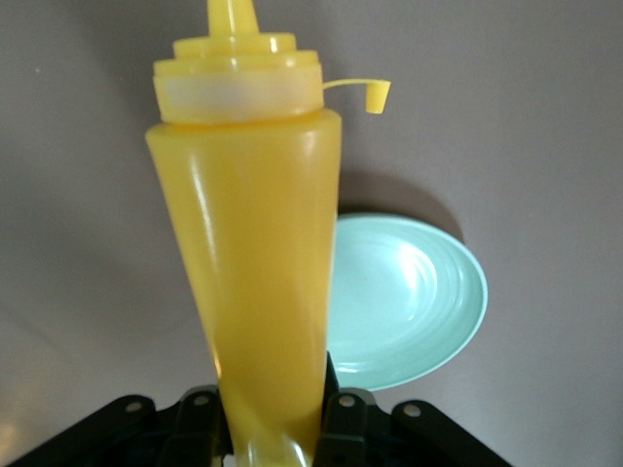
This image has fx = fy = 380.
Query: I need to know if the point at (599, 366) is closer than 60 centimeters to the camera.
(1) No
(2) Yes
Result: (2) Yes
Query: Find the distance between the point at (500, 338) and the camera.
(1) 22.5 centimeters
(2) 35.5 centimeters
(3) 56.1 centimeters
Result: (2) 35.5 centimeters
Query: Does the point at (256, 33) appear deeper in the image than the point at (28, 101)?
(1) No
(2) Yes
Result: (1) No
Query: What is the distance between the camera and the point at (164, 149)?
(1) 2.2 centimeters
(2) 4.1 centimeters
(3) 7.3 centimeters
Result: (3) 7.3 centimeters
